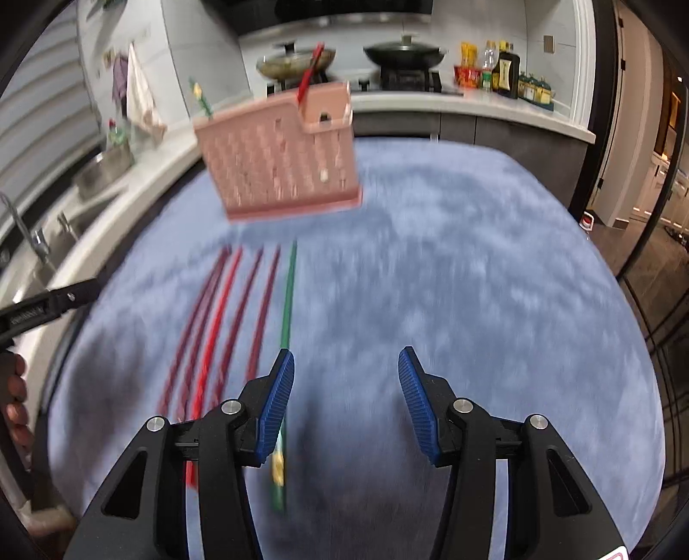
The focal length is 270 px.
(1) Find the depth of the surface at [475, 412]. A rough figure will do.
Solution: 3 in from the camera.
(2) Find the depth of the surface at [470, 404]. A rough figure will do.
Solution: 3 in from the camera.
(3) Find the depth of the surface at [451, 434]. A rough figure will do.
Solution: 3 in from the camera.
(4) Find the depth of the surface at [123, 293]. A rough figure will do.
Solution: 11 in from the camera.
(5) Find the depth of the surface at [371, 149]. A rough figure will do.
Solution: 17 in from the camera.
